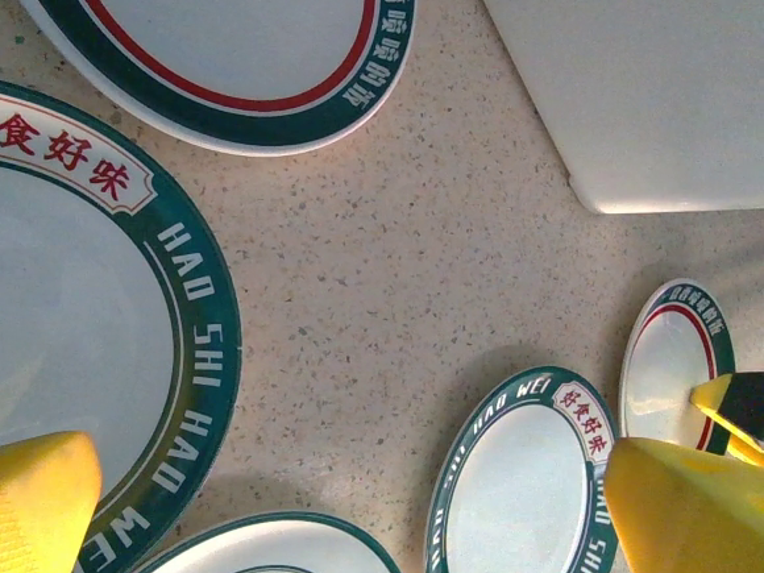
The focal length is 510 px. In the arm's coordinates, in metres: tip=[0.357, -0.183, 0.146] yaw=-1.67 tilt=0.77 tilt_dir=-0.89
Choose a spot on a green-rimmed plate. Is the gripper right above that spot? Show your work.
Green-rimmed plate: at (239, 55)
Where the gripper would land: (168, 375)
Error right in the picture ≈ 0.028 m
Error up in the picture ≈ 0.133 m
Picture right, in the arm's axes = (cos(yaw), sin(yaw)) = (cos(-1.67), sin(-1.67)) = (-0.099, -0.995)
Picture up, in the arm's axes = (-sin(yaw), cos(yaw)) = (0.995, -0.099)
Move = error right · picture right + error up · picture up = 0.028 · (-0.099, -0.995) + 0.133 · (0.995, -0.099) = (0.130, -0.041) m
New position = tip + move = (0.357, -0.183) + (0.130, -0.041) = (0.487, -0.224) m
Distance to move = √(0.130² + (-0.041)²) = 0.136 m
Lined up (within 0.02 m)? 0.136 ≥ 0.02, so no
